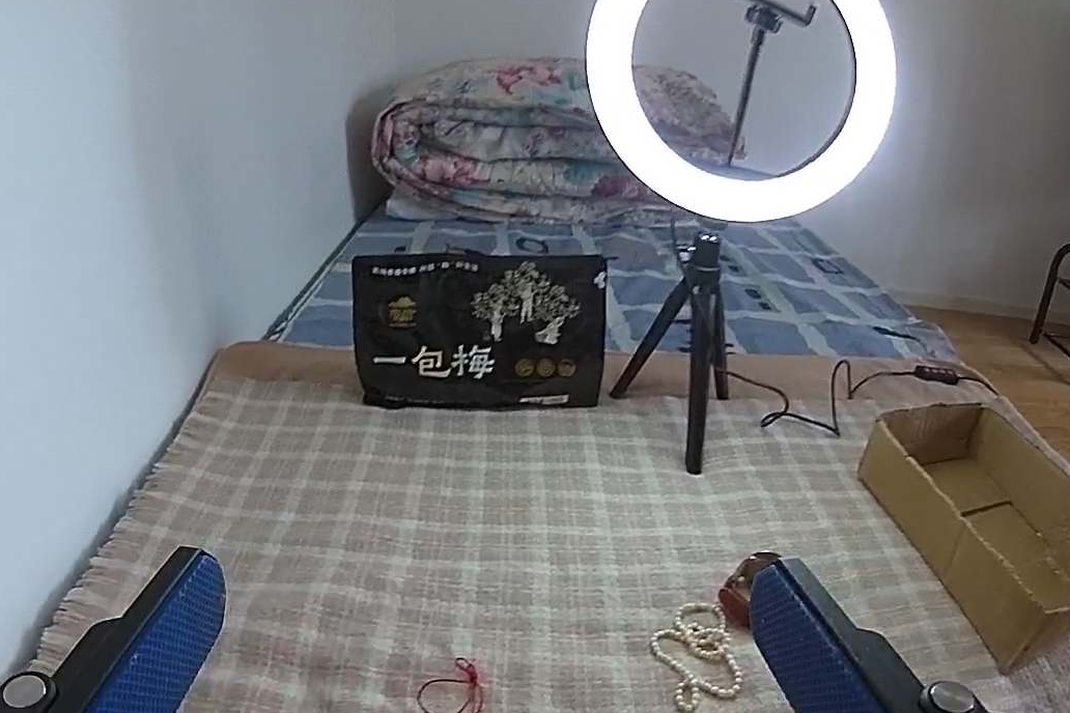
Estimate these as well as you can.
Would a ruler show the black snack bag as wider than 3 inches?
yes
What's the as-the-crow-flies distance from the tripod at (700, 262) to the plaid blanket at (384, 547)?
13.7 inches
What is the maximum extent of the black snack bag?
9.2 inches
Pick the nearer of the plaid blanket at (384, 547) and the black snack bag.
the plaid blanket
